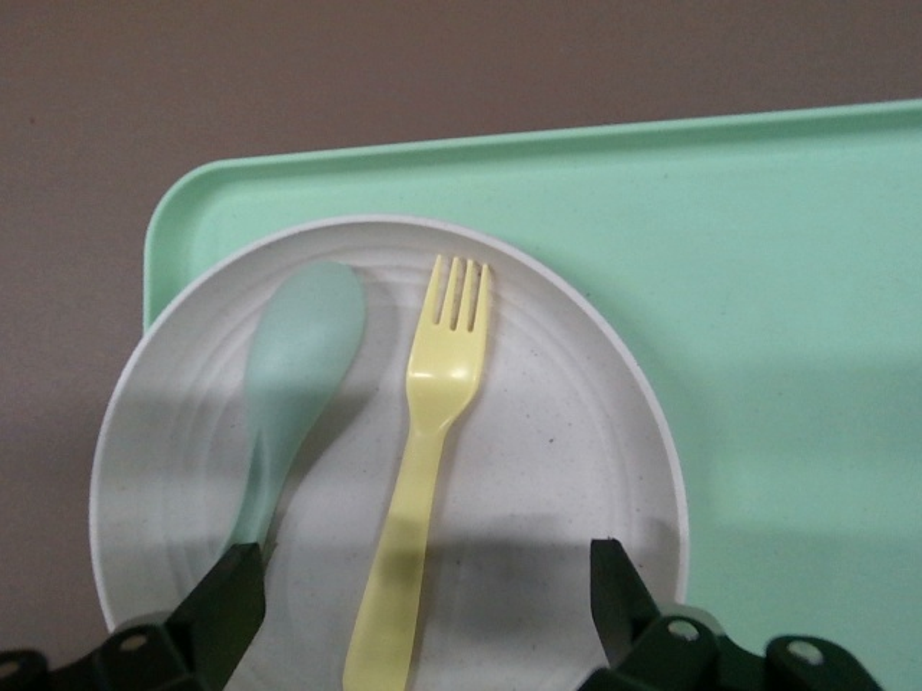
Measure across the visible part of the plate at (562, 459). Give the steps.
Actual size ≈ 18.7 cm
Edge pixels: (97, 453), (674, 453)
Apparent size = 674 − 97 = 577 px
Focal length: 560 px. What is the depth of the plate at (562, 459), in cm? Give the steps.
Depth = focal length × actual size / apparent size = 560 × 18.7 / 577 = 18.1 cm
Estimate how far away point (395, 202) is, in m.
0.21
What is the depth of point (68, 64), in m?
0.24
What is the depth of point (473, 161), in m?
0.20
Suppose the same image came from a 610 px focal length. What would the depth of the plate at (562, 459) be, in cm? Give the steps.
Depth = focal length × actual size / apparent size = 610 × 18.7 / 577 = 19.8 cm
